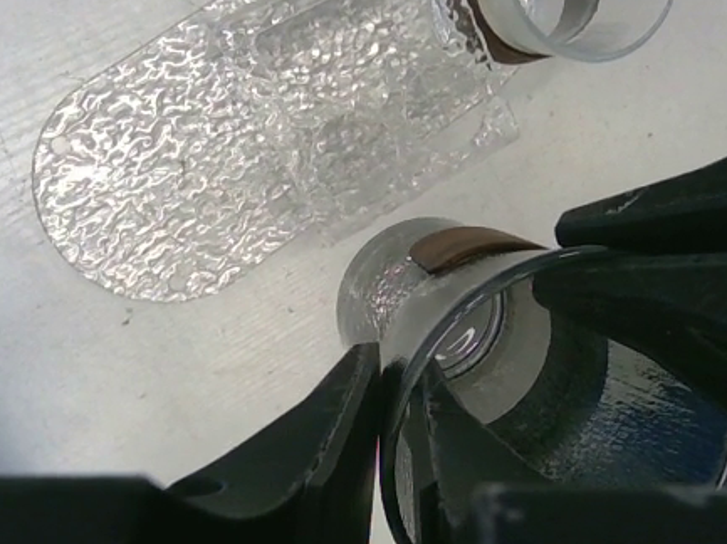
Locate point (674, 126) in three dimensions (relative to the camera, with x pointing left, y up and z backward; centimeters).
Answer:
(-19.8, 9.3, -40.8)

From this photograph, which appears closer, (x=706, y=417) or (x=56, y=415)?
(x=706, y=417)

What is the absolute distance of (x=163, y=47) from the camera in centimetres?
32.7

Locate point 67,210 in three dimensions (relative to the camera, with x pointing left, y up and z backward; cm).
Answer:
(14.1, 2.9, -32.9)

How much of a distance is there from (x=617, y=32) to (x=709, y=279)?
8.62 inches

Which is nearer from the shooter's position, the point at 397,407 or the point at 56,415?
the point at 397,407

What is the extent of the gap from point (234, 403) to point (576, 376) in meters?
0.235

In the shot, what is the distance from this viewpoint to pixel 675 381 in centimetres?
15.7

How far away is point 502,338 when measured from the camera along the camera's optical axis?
0.190m

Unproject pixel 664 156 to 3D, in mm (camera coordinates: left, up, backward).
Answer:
(-193, 74, -410)

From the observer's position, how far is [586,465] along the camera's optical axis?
0.160 m

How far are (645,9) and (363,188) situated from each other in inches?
6.47

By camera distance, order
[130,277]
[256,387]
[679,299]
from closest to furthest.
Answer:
[679,299], [130,277], [256,387]

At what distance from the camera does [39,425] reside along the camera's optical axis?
0.344m

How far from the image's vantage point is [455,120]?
1.210ft

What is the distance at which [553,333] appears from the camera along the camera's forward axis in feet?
0.603

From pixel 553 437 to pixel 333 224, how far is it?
0.714 feet

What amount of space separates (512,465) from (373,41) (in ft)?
1.009

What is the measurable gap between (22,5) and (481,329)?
26.1cm

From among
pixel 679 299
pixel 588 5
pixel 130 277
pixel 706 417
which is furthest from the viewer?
pixel 130 277

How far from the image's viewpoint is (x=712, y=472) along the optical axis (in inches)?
5.79

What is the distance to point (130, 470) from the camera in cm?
36.0
